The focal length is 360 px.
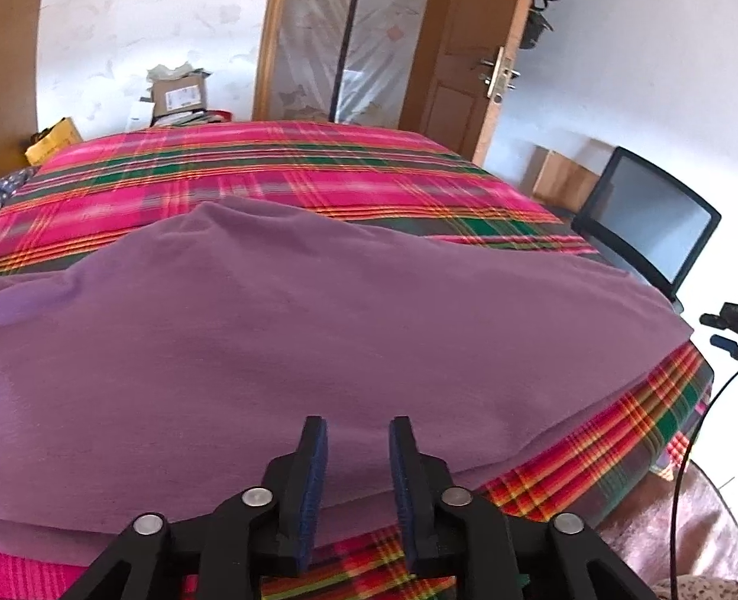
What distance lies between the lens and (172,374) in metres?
0.146

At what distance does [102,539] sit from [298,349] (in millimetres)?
126

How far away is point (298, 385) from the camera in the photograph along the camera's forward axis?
159 mm

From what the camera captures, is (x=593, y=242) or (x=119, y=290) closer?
(x=119, y=290)

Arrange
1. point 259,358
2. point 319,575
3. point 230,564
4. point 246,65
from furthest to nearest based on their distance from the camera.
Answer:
point 246,65 → point 259,358 → point 319,575 → point 230,564

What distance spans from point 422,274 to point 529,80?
4.930ft

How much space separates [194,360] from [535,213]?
49.5 centimetres

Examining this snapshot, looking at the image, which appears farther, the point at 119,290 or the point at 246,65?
the point at 246,65

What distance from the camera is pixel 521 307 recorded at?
25.0cm

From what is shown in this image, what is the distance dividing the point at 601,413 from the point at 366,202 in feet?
0.970

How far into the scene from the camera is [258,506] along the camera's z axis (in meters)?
0.069

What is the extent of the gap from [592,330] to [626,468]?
11.5 cm

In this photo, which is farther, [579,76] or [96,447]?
[579,76]

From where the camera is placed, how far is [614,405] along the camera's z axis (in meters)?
0.209

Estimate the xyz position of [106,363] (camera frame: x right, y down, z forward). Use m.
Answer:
(-0.126, 0.028, 0.140)

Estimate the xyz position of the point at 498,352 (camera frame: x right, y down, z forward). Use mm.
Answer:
(77, 31, 207)

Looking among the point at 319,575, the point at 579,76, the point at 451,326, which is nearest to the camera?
the point at 319,575

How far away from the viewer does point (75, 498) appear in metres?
0.090

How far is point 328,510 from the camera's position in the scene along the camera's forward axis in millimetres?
124

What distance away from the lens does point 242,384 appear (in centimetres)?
15.2

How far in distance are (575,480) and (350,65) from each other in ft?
6.505

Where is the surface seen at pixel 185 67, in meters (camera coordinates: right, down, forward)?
(-0.656, -0.871, 1.017)

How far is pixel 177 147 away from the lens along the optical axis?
0.462m
